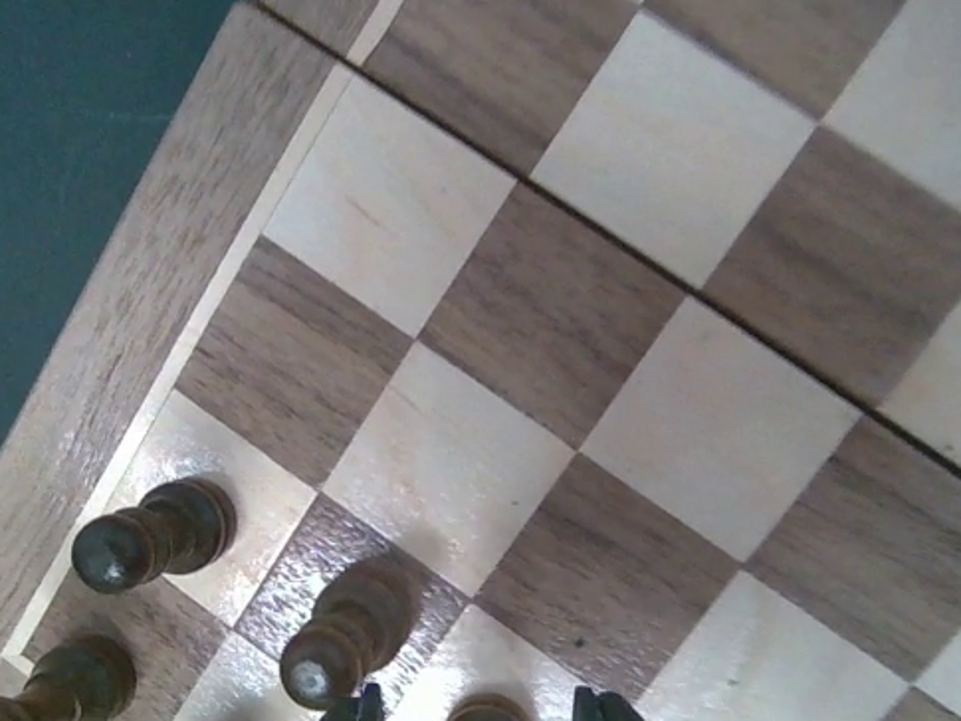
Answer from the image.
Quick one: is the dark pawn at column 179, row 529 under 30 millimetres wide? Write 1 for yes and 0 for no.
1
